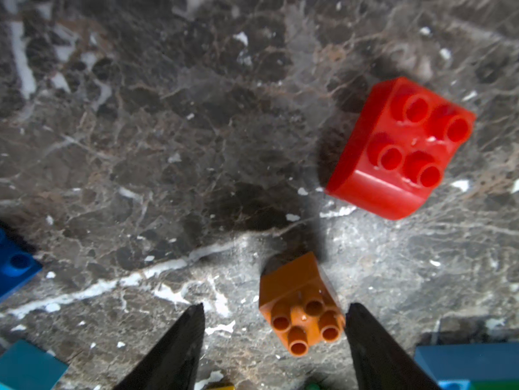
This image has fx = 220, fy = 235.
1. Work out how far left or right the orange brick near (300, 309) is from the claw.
1.2 centimetres to the right
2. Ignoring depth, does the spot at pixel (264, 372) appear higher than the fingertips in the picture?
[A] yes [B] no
[B] no
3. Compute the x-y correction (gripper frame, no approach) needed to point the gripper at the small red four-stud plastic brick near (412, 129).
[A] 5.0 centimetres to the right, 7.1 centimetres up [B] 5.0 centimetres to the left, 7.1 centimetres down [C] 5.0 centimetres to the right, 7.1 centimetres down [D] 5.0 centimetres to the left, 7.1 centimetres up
[A] 5.0 centimetres to the right, 7.1 centimetres up
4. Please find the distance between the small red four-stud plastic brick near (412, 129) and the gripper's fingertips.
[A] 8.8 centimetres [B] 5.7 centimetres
[A] 8.8 centimetres
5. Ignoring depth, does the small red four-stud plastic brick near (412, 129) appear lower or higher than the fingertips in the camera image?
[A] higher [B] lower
[A] higher
